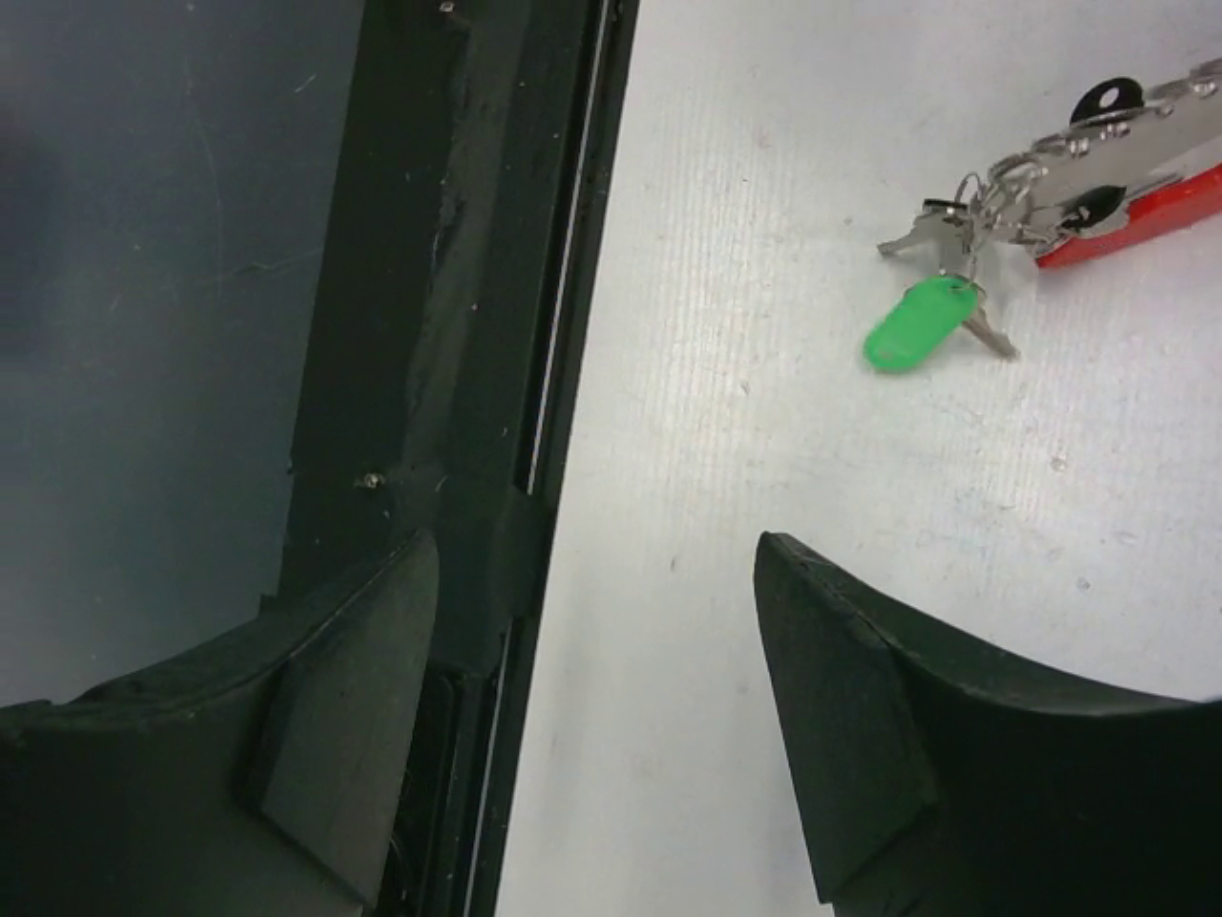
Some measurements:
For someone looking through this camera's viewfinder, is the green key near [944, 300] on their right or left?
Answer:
right
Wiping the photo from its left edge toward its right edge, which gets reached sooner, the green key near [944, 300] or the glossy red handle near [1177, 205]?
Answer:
the green key
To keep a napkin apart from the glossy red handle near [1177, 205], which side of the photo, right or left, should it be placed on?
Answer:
left
